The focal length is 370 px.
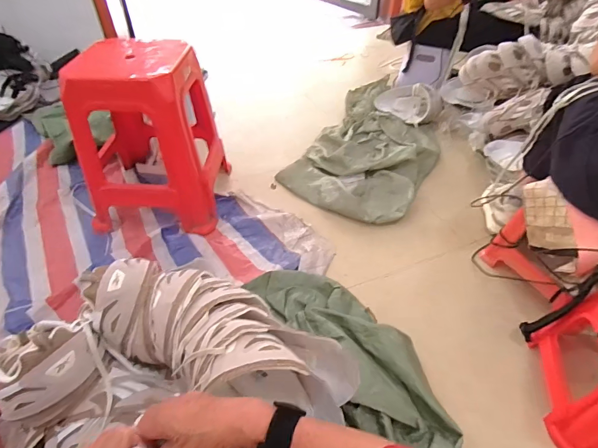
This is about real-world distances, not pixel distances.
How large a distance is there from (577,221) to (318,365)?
2.413ft

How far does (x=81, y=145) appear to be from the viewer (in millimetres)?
1060

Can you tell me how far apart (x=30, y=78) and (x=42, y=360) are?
192.3cm

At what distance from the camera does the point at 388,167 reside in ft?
4.731

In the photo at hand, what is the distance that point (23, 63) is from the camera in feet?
5.852

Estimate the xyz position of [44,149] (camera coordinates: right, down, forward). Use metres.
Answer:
(-1.142, -0.334, 1.606)

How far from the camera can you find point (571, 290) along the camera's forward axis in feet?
3.029

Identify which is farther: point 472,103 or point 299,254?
point 472,103

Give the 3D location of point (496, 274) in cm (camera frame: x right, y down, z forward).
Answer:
(58.3, 14.8, 112.8)

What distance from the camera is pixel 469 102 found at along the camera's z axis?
69.03 inches

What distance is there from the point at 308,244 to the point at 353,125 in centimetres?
67.9

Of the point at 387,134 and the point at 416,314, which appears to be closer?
the point at 416,314

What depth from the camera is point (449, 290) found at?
1111 mm

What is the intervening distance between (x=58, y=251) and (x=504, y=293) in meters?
1.442

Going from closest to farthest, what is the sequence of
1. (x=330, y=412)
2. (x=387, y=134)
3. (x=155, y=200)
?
1. (x=330, y=412)
2. (x=155, y=200)
3. (x=387, y=134)

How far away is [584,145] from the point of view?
2.941 feet

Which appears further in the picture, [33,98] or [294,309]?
[33,98]

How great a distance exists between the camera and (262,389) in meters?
0.548

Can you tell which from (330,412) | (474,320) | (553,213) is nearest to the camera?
(330,412)

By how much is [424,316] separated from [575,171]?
0.518 meters

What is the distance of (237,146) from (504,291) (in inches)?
45.94

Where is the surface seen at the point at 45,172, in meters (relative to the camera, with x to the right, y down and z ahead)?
(-1.068, -0.220, 1.508)

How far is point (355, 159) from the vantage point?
1.473m
